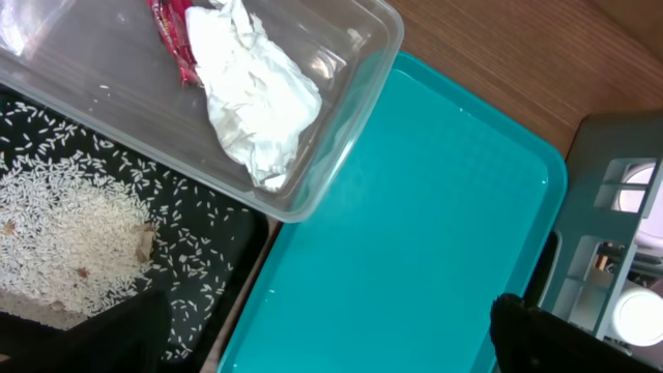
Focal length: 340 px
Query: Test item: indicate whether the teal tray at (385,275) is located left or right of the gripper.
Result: right
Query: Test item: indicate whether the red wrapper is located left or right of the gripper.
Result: left
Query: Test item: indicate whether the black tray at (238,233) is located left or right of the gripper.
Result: left
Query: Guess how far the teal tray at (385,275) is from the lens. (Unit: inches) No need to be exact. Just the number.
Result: 15
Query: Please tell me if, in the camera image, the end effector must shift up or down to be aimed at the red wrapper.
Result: up
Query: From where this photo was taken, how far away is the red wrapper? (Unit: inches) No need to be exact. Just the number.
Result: 11
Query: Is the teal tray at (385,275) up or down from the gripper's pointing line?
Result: down
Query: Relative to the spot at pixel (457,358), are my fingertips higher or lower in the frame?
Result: higher
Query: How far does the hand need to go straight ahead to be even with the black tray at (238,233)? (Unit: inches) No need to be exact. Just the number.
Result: 8
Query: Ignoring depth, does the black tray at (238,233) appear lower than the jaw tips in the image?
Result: no
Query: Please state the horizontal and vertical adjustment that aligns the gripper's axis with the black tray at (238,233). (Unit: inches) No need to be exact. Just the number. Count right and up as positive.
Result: (-4, -5)
